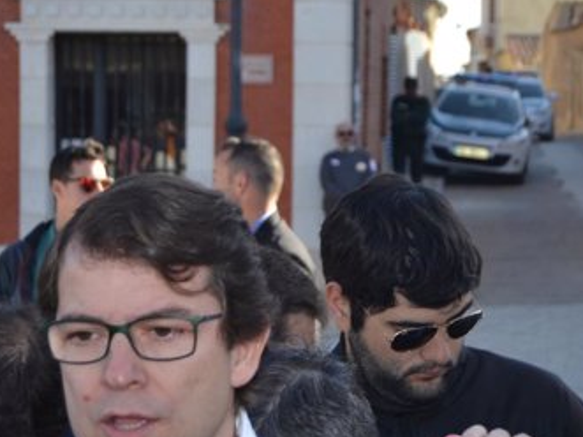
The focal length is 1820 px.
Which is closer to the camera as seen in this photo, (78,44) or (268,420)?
(268,420)

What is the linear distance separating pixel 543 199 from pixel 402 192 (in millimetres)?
24210

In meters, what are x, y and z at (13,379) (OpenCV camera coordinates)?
(-0.67, 0.39, 4.40)

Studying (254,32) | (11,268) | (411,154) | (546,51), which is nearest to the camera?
(11,268)

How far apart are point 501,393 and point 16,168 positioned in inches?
635

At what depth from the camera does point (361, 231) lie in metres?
4.71

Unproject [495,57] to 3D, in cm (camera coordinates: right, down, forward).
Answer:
(810, -638, 7251)

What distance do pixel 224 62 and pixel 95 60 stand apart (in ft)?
5.05

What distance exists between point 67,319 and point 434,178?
27.5 meters

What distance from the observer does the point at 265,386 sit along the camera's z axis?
3988 millimetres

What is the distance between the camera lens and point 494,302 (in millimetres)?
18692

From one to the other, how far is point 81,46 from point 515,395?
16310 millimetres

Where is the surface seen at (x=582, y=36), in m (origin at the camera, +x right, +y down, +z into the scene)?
(9.31, -5.84, 58.59)

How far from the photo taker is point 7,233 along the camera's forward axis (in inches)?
805

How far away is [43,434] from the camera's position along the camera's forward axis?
4366 millimetres

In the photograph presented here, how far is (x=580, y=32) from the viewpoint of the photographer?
58909mm

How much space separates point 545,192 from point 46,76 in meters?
12.1

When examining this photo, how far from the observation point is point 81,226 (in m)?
3.05

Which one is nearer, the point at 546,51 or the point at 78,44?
the point at 78,44

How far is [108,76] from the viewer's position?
20459 millimetres

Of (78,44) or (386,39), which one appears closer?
(78,44)

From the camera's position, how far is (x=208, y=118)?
19.9m

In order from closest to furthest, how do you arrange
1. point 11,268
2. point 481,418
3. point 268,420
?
point 268,420 → point 481,418 → point 11,268
